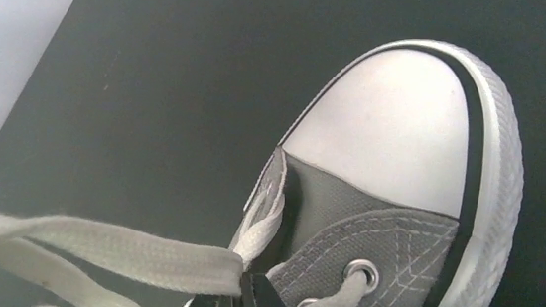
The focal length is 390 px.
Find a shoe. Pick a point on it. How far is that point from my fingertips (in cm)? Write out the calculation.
Where the fingertips would meet: pixel (236, 294), depth ≈ 9.6 cm
Shoe: pixel (395, 175), depth ≈ 11.0 cm
Forward = object depth - fingertip depth = 11.0 - 9.6 = 1.4 cm
Right of the fingertips ≈ 4.5 cm
Down from the fingertips ≈ -2.9 cm
Distance = sqrt(forward^2 + right^2 + down^2) = sqrt(1.4^2 + 4.5^2 + (-2.9)^2) = 5.5 cm
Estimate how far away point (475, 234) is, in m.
0.10
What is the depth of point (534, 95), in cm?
13.2
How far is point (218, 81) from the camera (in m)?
0.26
